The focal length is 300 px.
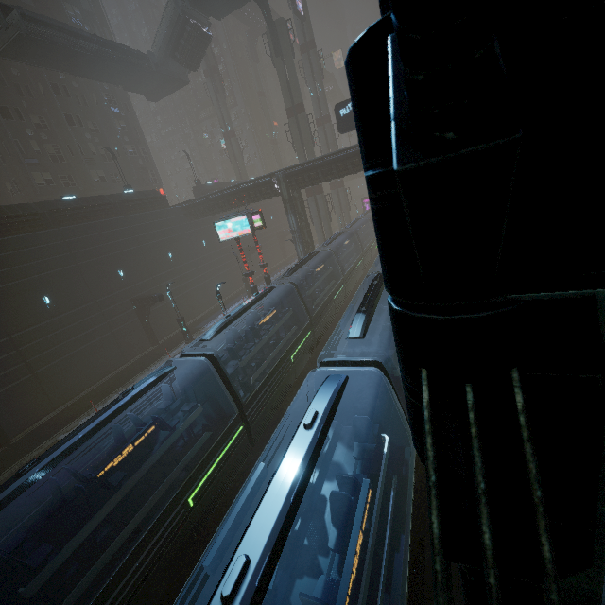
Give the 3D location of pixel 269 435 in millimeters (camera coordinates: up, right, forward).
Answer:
(-6658, -1635, 15164)

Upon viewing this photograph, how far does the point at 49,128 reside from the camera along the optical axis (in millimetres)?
33094

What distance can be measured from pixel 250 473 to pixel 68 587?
256 inches

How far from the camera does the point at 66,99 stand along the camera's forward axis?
3347cm

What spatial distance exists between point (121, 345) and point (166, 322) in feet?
16.9

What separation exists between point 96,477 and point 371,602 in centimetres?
685

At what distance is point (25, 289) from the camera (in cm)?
2067

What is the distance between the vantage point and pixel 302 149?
36.4 m

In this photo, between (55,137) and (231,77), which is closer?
(55,137)

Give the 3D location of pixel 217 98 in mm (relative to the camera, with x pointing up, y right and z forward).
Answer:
(32346, -13434, 48031)

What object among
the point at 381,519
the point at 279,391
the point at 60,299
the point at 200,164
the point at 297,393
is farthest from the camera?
the point at 200,164

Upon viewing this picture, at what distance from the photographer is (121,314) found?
2656 cm

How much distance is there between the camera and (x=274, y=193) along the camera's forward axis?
29.5m

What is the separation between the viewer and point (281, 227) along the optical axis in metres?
54.6

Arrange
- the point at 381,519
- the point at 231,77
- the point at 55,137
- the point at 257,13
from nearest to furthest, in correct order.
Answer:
the point at 381,519 < the point at 55,137 < the point at 257,13 < the point at 231,77

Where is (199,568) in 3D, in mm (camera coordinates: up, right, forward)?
(-8921, -3438, 10141)

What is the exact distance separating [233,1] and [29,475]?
4179 cm

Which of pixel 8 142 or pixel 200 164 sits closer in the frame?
pixel 8 142

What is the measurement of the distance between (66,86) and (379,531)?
1911 inches

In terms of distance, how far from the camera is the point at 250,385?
1463 centimetres

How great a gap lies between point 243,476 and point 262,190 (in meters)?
24.7

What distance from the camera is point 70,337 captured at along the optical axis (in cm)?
2281

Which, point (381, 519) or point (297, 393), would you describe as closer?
point (381, 519)
